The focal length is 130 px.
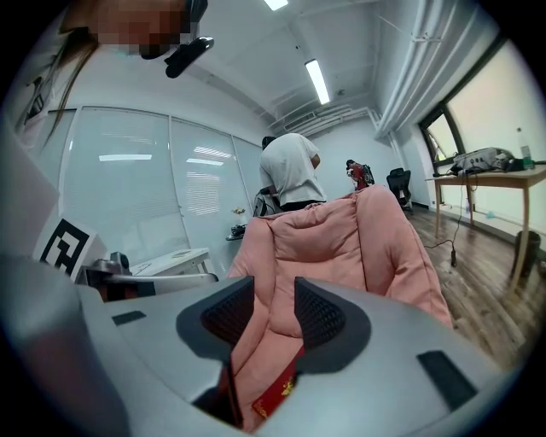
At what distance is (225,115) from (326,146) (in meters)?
2.646

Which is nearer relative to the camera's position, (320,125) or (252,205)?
(252,205)

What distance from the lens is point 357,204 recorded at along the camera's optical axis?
1.427 feet

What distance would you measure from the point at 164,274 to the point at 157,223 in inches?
29.54

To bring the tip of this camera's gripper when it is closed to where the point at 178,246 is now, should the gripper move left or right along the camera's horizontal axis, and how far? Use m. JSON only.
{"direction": "left", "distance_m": 0.916}

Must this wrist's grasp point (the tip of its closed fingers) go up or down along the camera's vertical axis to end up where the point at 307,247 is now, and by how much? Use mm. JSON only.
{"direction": "down", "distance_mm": 69}

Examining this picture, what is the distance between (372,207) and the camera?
1.193 feet

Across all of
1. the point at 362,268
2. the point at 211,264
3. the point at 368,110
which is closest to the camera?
the point at 362,268

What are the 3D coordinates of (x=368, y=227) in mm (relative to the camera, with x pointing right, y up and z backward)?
(308, -36, -363)

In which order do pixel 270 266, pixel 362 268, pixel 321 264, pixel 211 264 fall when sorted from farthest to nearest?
1. pixel 211 264
2. pixel 270 266
3. pixel 321 264
4. pixel 362 268

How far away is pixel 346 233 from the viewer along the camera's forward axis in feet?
1.384

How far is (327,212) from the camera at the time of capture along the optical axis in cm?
46.8

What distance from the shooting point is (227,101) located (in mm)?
2032

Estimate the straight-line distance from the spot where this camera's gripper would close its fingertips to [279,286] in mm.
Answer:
430

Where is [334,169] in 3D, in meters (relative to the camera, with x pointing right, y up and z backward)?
(1.657, 1.262, -3.159)

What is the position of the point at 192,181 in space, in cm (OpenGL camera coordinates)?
(-93.8, 40.7, -133.0)

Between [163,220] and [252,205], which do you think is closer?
[163,220]

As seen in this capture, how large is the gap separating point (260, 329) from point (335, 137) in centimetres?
404.5

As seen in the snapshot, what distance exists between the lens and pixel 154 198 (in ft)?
3.180

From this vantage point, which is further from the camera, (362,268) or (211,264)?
(211,264)

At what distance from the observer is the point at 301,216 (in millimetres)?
522

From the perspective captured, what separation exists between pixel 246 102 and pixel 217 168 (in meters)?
2.080

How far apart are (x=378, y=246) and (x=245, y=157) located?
240.7 centimetres

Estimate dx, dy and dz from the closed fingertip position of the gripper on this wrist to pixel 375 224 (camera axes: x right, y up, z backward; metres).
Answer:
(0.320, 0.027, -0.225)

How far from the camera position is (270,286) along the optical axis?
1.537 feet

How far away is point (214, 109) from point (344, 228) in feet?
8.674

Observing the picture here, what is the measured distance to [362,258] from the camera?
37.8cm
